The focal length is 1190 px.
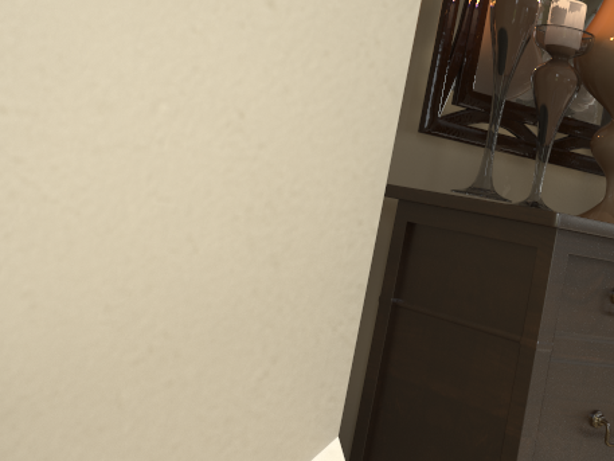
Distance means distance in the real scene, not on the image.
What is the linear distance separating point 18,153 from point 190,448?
13 cm

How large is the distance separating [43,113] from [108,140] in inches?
1.0

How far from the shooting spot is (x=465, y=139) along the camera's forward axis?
2.12 metres

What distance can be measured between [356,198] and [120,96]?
4.5 inches

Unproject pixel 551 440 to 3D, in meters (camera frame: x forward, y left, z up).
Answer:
(1.76, -0.36, -0.30)

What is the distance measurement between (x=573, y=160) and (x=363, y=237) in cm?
184

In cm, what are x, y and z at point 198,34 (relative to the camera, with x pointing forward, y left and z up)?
(45, 4, 7)

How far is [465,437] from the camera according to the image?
1818mm

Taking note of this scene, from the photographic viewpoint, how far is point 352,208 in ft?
1.65

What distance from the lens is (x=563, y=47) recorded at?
6.43 ft

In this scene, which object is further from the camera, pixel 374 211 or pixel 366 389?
pixel 366 389

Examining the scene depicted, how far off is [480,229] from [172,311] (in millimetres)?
1408

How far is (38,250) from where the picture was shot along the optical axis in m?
0.43

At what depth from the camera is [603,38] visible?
79.9 inches

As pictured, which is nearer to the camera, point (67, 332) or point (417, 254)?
point (67, 332)

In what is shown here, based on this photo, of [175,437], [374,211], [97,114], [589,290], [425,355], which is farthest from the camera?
[425,355]

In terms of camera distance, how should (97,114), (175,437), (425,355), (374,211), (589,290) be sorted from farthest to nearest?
(425,355) > (589,290) > (374,211) > (175,437) > (97,114)

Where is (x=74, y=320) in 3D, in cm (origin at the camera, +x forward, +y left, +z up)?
(44, 8, -3)

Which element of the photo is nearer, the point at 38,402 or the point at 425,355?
the point at 38,402

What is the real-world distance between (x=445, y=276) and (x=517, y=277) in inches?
6.6

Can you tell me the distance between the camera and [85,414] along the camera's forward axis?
45 cm

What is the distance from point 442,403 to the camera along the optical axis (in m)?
1.87

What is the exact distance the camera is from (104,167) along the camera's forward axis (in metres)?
0.44
